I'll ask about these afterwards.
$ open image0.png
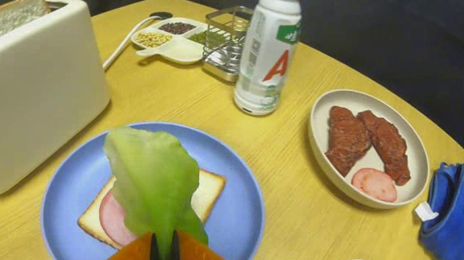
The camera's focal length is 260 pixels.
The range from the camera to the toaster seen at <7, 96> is 6.2 in.
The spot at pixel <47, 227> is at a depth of 6.5 in.
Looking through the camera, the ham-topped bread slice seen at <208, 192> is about 9.1 in away.
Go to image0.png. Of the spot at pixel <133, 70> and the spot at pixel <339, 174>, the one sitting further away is the spot at pixel <133, 70>.
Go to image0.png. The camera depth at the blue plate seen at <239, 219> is 9.0 in.
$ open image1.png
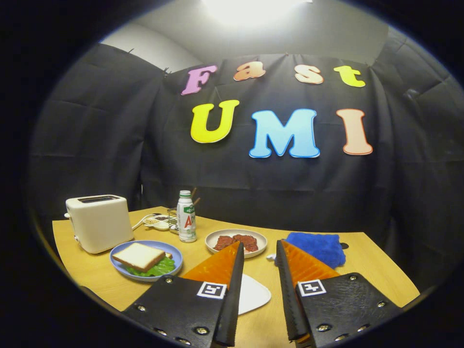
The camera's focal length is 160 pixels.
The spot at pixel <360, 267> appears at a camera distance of 8.9 in.
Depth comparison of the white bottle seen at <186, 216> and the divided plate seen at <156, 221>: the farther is the divided plate.
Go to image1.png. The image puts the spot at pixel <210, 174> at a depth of 33.8 in.
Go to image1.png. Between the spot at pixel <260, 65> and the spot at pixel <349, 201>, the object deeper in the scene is the spot at pixel <260, 65>.
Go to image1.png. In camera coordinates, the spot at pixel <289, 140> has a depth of 27.6 in.
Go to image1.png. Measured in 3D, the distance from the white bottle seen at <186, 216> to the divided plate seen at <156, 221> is 10.6 in.
